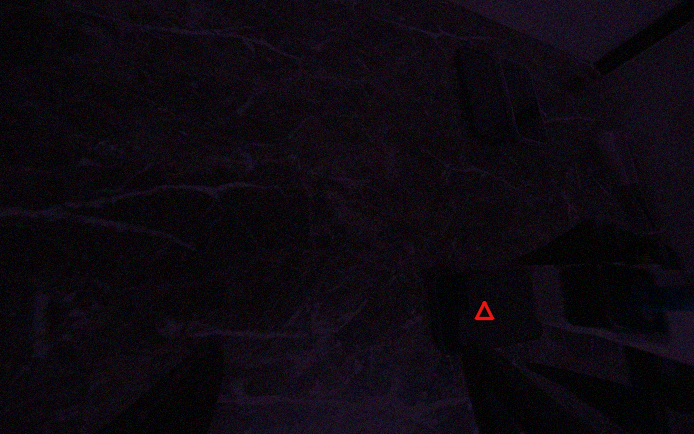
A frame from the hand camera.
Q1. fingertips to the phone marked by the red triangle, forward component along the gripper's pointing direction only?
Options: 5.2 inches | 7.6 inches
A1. 5.2 inches

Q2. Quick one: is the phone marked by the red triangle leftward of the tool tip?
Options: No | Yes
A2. No

